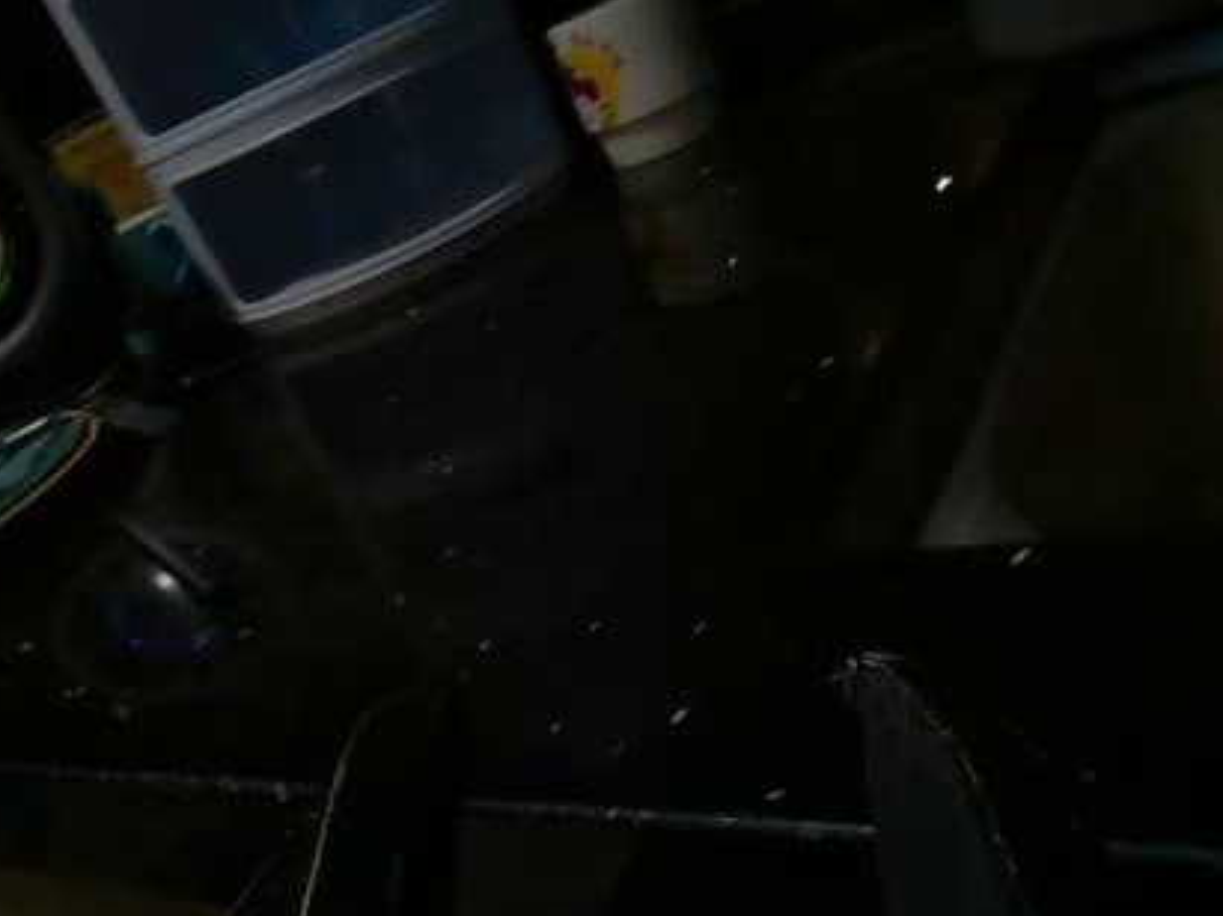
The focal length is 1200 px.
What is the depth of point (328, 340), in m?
0.62
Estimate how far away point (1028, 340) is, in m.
0.37
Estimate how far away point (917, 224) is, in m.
0.39
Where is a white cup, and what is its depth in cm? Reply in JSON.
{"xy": [635, 55], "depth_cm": 63.0}
